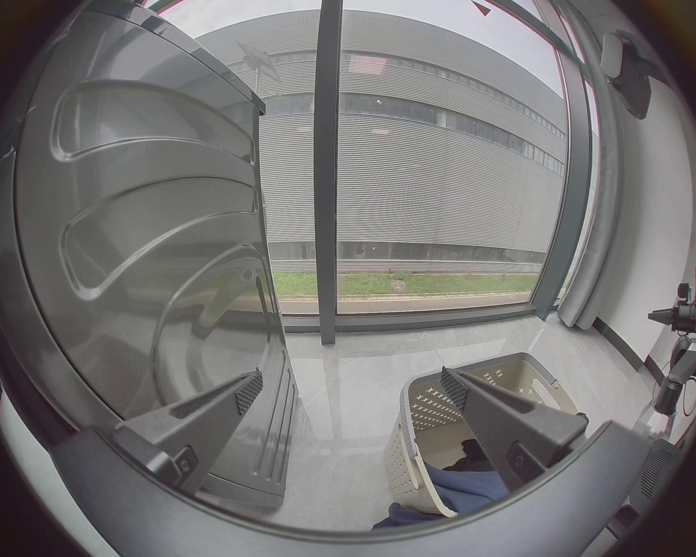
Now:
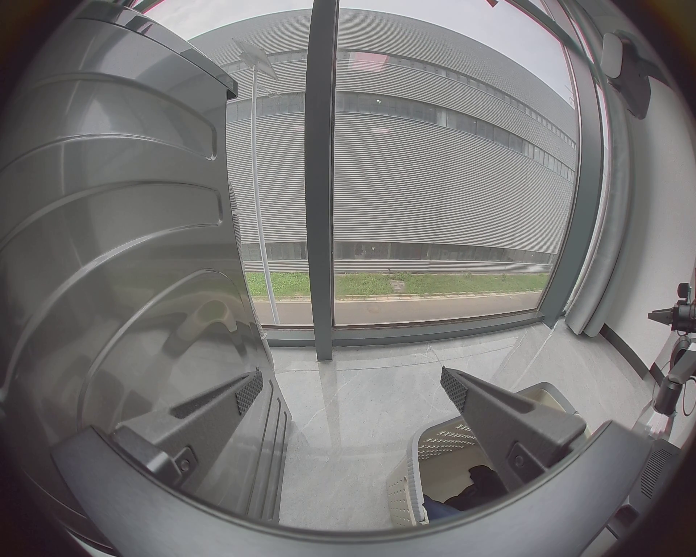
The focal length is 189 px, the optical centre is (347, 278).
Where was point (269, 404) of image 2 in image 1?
[281, 371]
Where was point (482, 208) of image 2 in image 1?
[472, 206]
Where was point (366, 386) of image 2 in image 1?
[366, 366]
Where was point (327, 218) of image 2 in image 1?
[332, 218]
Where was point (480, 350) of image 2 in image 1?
[472, 338]
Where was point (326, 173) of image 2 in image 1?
[332, 176]
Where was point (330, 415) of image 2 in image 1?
[333, 391]
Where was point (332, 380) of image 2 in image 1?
[335, 362]
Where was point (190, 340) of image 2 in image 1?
[234, 294]
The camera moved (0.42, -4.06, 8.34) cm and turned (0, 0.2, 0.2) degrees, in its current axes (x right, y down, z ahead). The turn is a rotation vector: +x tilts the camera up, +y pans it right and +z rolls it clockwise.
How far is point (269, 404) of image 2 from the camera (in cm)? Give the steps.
In image 1: (281, 371)
Lens distortion: too large to triangulate
Estimated depth ≈ 34.5 cm
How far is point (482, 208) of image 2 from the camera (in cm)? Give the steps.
In image 1: (472, 206)
Lens distortion: too large to triangulate
Estimated depth ≈ 65.6 cm
